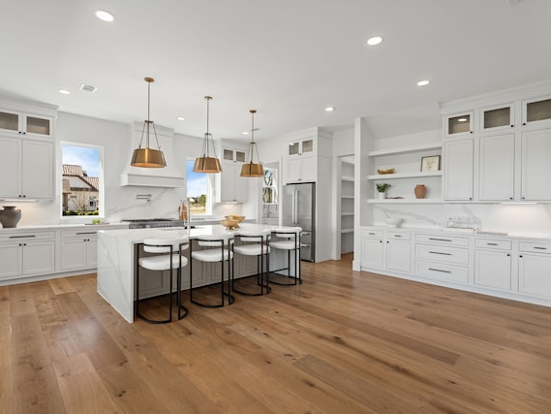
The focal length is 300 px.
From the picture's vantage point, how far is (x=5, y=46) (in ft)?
9.58

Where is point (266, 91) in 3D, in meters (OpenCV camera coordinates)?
(-0.12, -1.58, 4.15)

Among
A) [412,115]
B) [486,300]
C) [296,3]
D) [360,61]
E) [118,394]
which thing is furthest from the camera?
[412,115]

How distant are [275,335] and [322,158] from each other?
421 cm

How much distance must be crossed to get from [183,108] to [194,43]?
2064 mm

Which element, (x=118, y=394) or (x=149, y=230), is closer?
(x=118, y=394)

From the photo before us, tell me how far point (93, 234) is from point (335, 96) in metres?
4.45

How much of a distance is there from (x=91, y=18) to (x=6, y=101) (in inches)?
118

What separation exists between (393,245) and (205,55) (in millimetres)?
3959

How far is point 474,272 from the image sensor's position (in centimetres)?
421

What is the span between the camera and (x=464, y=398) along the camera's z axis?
1.92m

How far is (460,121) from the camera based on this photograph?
4.54m

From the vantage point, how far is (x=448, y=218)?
4.97 meters

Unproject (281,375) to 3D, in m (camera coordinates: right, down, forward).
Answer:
(0.04, 1.18, 2.13)

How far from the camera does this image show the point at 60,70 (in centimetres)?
346

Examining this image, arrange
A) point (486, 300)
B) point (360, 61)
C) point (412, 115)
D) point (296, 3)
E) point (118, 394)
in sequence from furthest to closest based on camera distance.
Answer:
point (412, 115) > point (486, 300) > point (360, 61) > point (296, 3) > point (118, 394)

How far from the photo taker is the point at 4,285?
166 inches

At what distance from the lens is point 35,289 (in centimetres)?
409

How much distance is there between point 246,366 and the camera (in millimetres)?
2234

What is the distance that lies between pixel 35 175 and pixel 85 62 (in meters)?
2.35

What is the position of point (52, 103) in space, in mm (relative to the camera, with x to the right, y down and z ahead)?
(-3441, -1602, 4608)

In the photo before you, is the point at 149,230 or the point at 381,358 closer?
the point at 381,358
